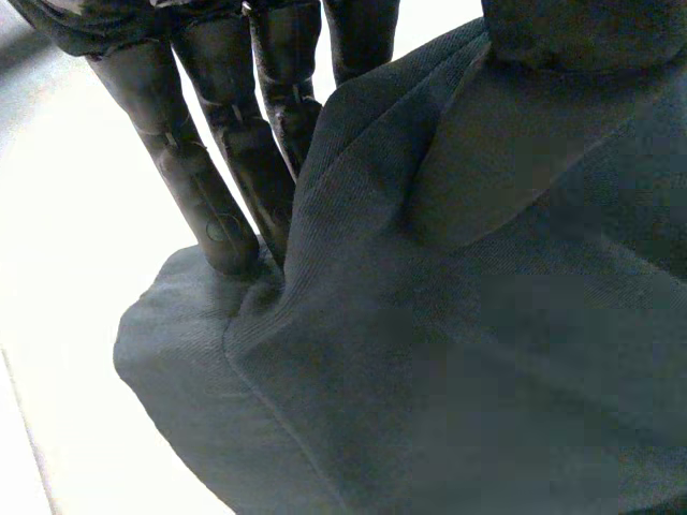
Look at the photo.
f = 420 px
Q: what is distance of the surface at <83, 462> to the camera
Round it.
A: About 23 in.
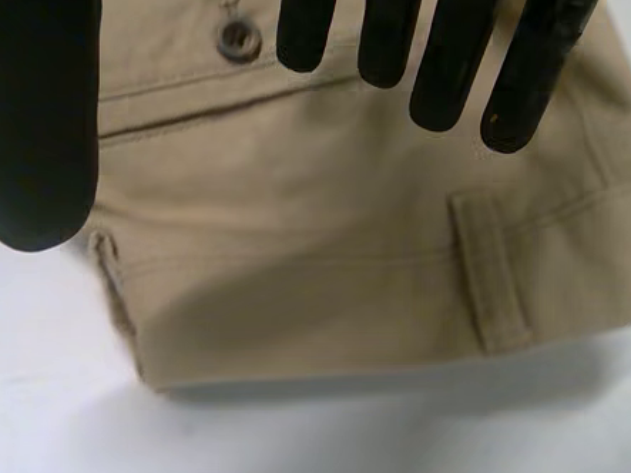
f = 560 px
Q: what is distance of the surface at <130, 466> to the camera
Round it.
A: About 7 in.
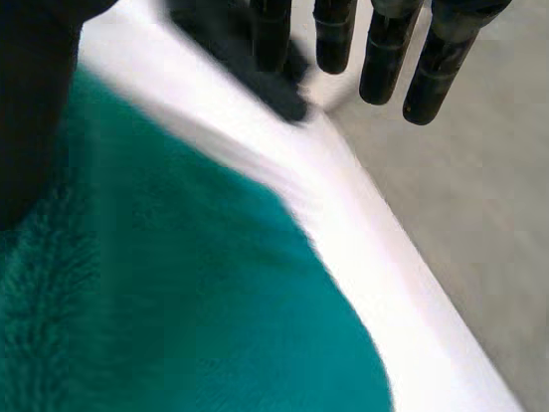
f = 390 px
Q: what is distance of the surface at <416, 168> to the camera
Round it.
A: About 30 in.
